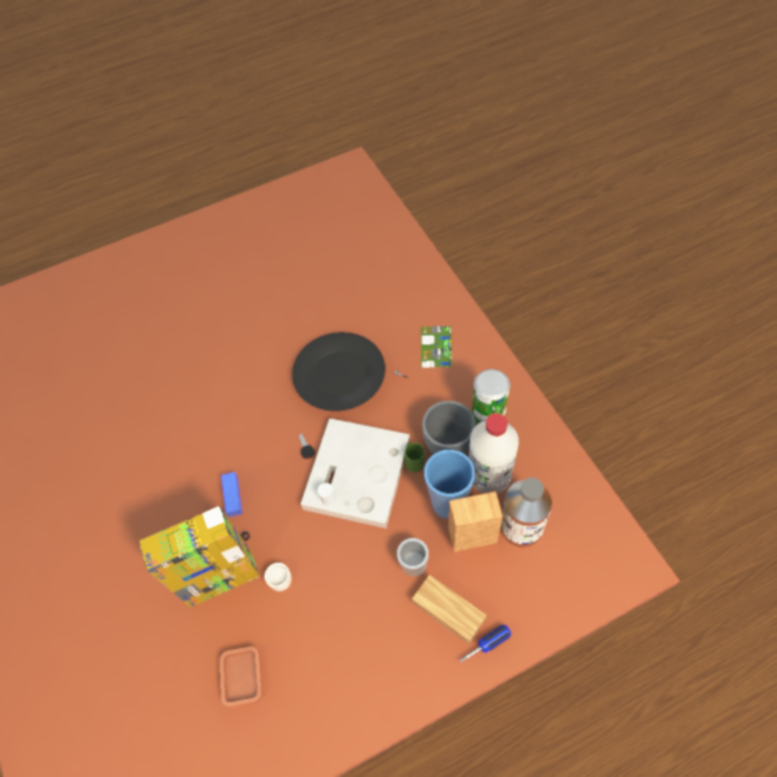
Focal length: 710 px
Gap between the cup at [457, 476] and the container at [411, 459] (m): 0.040
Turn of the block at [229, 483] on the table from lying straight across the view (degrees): 77
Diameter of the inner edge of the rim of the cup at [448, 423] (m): 0.072
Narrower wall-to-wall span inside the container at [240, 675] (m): 0.044
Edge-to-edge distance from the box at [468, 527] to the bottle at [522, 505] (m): 0.010
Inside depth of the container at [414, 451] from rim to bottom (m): 0.040
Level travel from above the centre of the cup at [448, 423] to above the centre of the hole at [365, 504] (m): 0.170
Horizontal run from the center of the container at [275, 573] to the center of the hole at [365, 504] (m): 0.165
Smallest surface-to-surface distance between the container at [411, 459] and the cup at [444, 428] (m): 0.008
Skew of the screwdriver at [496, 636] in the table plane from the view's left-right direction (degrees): 31
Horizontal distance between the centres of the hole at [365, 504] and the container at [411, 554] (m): 0.111
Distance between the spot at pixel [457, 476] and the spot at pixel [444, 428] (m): 0.112
